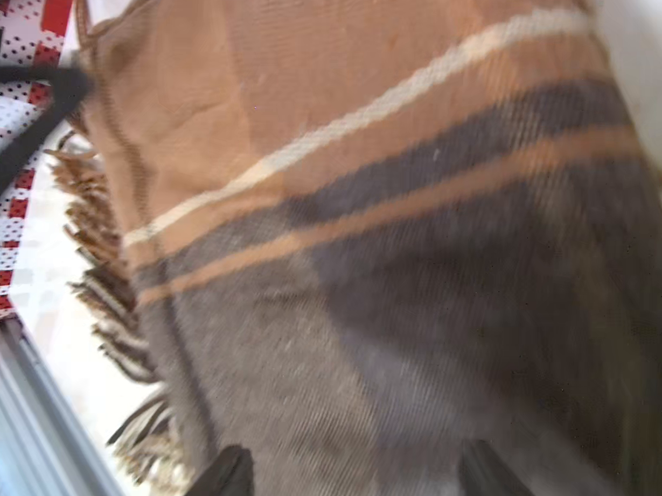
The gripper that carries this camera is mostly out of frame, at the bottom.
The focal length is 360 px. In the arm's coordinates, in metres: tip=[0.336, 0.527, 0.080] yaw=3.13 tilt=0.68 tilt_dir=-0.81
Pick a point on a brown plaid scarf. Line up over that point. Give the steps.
Brown plaid scarf: at (413, 278)
Where the gripper would land: (401, 422)
Offset right in the image ≈ 0.006 m
Offset up in the image ≈ 0.047 m
Image right, in the arm's axes = (cos(yaw), sin(yaw)) = (cos(3.13), sin(3.13)) = (-1.000, 0.012)
Image up, in the arm's axes = (-sin(yaw), cos(yaw)) = (-0.012, -1.000)
Move = offset right × image right + offset up × image up = 0.006 × (-1.000, 0.012) + 0.047 × (-0.012, -1.000) = (-0.007, -0.047) m
Goal = tip + move = (0.336, 0.527) + (-0.007, -0.047) = (0.329, 0.480) m
Distance to move = √((-0.007)² + (-0.047)²) = 0.048 m
Lined up already (within 0.02 m)? 0.048 ≥ 0.02, so no
